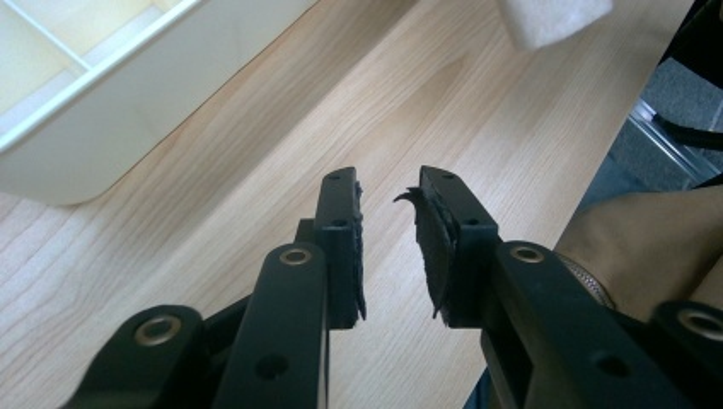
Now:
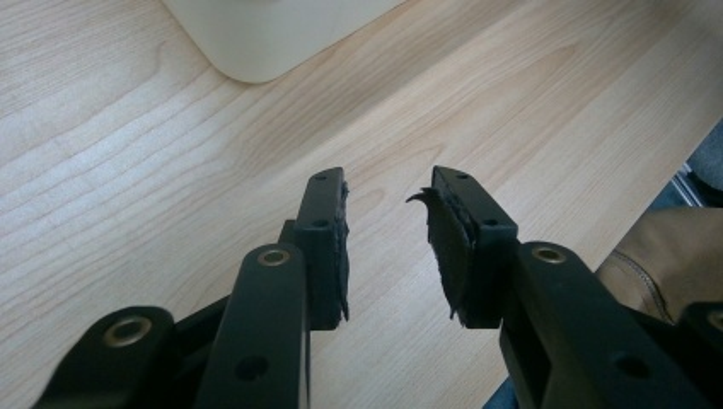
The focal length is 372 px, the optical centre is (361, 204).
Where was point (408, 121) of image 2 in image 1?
[277, 196]
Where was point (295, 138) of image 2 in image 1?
[145, 250]
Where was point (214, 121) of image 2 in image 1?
[42, 256]
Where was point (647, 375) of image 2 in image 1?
on the gripper
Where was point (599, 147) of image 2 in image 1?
[506, 166]
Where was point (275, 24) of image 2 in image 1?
[37, 166]
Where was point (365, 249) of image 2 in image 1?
hidden
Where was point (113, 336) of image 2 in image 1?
on the gripper
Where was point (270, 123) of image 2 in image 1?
[112, 241]
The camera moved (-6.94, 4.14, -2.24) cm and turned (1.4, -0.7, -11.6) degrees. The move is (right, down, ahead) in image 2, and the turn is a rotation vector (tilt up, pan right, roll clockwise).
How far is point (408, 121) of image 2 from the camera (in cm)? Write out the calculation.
In image 1: (277, 196)
Lens distortion: small
With the camera's turn undone = (277, 196) rotated by (-1.4, 0.7, 11.6) degrees = (284, 189)
Shift in x = 284 − 408 = -124 px
Pixels from centre = 284 − 361 = -77 px
Depth = (focal length × move right − pixels from centre × move ahead) ÷ shift = (372 × (-6.94) − (-77) × (-2.24)) ÷ (-124) = (-2581.68 − 172.48) ÷ (-124) = -2754.16 ÷ (-124) = 22.2 cm
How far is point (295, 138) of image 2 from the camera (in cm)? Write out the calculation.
In image 1: (145, 250)
Lens distortion: small
With the camera's turn undone = (145, 250) rotated by (-1.4, 0.7, 11.6) degrees = (145, 215)
Shift in x = 145 − 295 = -150 px
Pixels from centre = 145 − 361 = -216 px
Depth = (focal length × move right − pixels from centre × move ahead) ÷ shift = (372 × (-6.94) − (-216) × (-2.24)) ÷ (-150) = (-2581.68 − 483.84) ÷ (-150) = -3065.52 ÷ (-150) = 20.4 cm
